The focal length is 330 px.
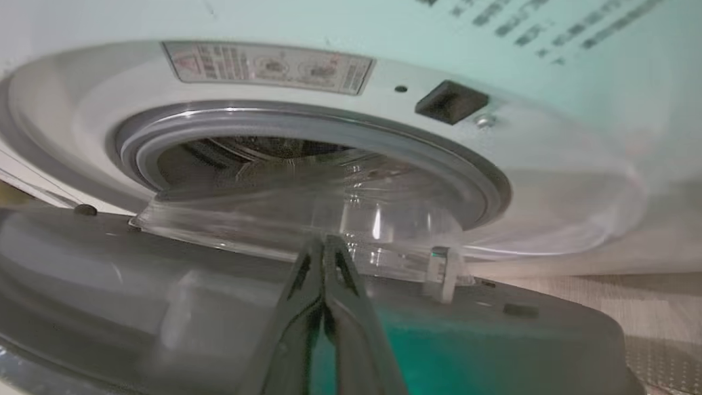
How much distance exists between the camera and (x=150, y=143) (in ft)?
0.572

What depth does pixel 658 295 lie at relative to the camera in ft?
1.528

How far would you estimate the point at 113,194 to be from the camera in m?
0.313

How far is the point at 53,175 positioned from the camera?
0.806 ft

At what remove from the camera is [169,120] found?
0.154 m

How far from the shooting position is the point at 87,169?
0.810ft

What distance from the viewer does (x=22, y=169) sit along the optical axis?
229mm

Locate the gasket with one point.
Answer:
(307, 125)

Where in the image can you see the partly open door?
(125, 301)

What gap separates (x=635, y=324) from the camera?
483 mm
